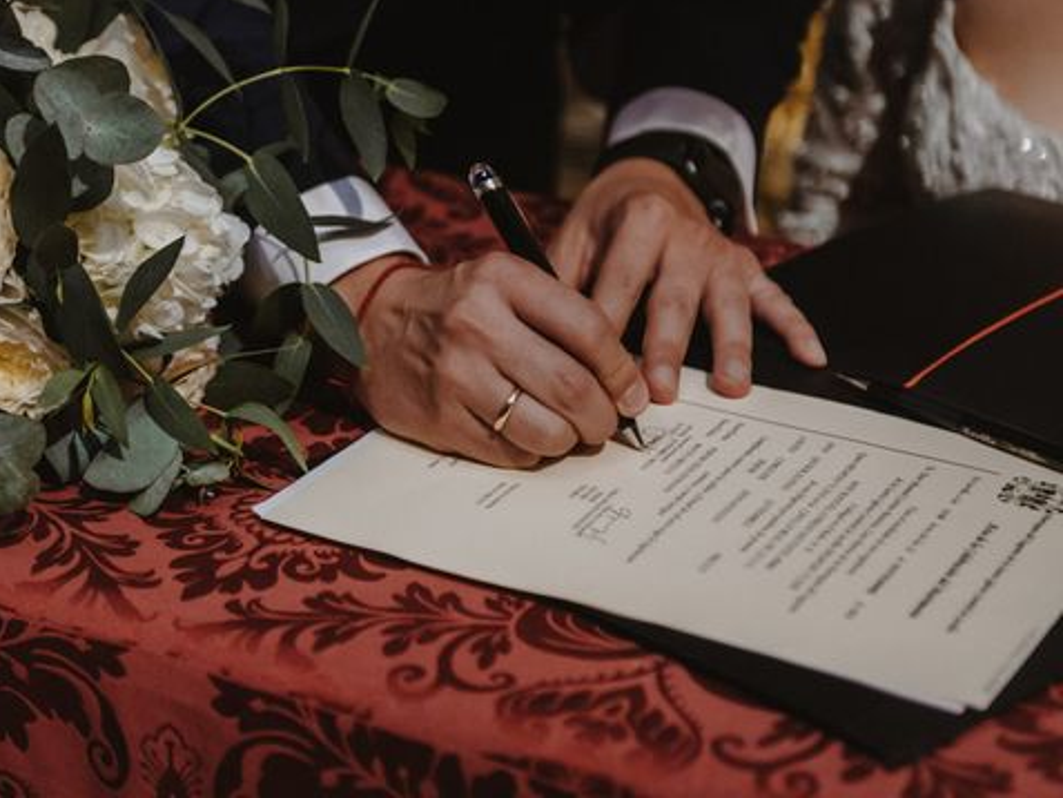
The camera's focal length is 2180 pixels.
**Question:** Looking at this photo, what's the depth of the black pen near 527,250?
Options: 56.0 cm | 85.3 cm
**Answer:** 85.3 cm

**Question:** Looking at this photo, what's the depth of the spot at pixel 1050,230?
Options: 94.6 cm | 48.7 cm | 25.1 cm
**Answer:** 94.6 cm

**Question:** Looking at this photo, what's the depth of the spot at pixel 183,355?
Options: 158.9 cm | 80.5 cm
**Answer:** 80.5 cm

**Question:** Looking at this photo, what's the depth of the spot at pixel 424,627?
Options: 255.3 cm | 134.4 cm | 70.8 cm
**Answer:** 70.8 cm

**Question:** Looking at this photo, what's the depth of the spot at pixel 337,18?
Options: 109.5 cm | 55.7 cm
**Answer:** 109.5 cm

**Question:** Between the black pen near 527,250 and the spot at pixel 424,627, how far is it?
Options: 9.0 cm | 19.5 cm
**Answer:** 19.5 cm

